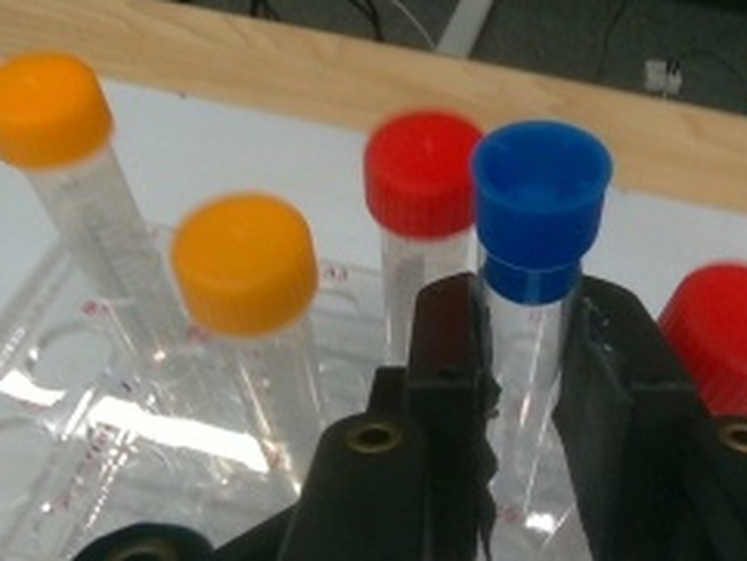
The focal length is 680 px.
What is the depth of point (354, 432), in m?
0.070
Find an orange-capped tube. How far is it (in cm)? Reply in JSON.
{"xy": [243, 243], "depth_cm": 9.9}
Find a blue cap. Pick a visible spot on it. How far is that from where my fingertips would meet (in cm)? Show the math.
Where the fingertips would meet: pixel (507, 335), depth ≈ 11.2 cm
Blue cap: pixel (540, 159), depth ≈ 6.9 cm
Ahead = object depth − fingertip depth = 6.9 − 11.2 = -4.3 cm
Right of the fingertips ≈ 0.0 cm
Down from the fingertips ≈ -2.1 cm
Distance = √(ahead² + right² + down²) = √((-4.3)² + 0.0² + (-2.1)²) = 4.8 cm
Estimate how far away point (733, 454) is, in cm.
6.7
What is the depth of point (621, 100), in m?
0.361
